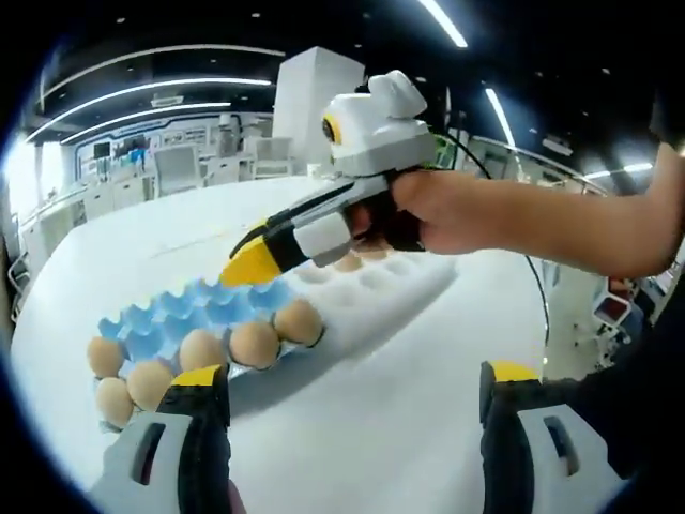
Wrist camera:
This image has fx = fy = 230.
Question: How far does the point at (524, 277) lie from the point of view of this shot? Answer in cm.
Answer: It's 40.9 cm away.

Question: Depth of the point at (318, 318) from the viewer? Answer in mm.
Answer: Roughly 193 mm.

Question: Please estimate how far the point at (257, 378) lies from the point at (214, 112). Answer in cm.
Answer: It's about 648.7 cm.

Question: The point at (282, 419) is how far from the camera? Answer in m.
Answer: I'd say 0.141 m.

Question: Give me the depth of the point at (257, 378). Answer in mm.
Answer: About 171 mm from the camera.

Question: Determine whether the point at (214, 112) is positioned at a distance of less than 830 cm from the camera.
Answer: yep

